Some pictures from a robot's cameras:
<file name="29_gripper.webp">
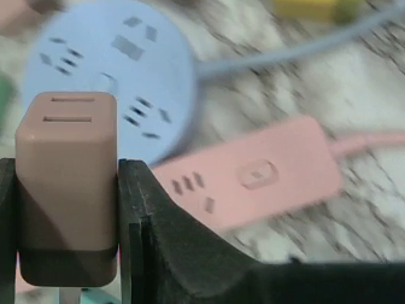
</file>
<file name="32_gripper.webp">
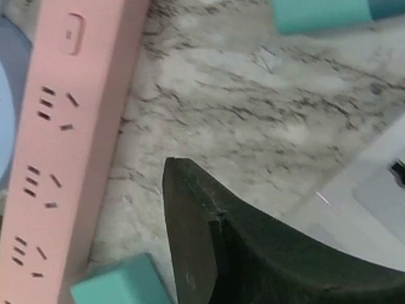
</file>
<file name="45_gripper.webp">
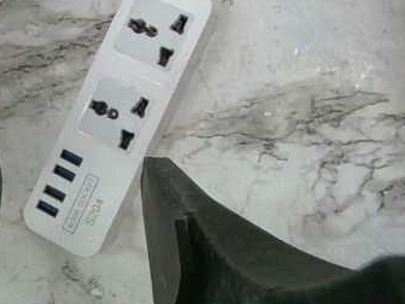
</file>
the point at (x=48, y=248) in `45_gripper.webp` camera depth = 31.3 cm
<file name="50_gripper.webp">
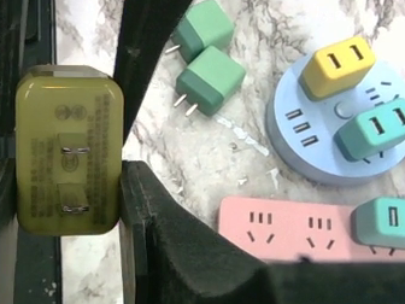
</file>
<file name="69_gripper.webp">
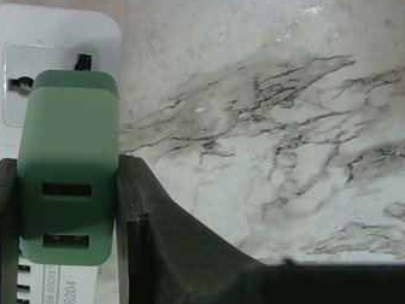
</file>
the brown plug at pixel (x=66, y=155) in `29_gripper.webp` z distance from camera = 12.4 cm
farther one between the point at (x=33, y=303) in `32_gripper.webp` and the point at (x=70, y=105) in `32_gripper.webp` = The point at (x=33, y=303) in `32_gripper.webp`
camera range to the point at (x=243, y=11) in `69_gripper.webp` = 20.3 cm
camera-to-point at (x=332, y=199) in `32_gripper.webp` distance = 19.6 cm
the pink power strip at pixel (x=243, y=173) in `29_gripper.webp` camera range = 28.7 cm
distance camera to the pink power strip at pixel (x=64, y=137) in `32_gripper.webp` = 23.9 cm
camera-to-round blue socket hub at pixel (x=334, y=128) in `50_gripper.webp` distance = 43.1 cm
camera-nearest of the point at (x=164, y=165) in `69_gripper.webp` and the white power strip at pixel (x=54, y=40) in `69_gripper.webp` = The white power strip at pixel (x=54, y=40) in `69_gripper.webp`
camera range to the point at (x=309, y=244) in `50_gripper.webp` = 40.5 cm
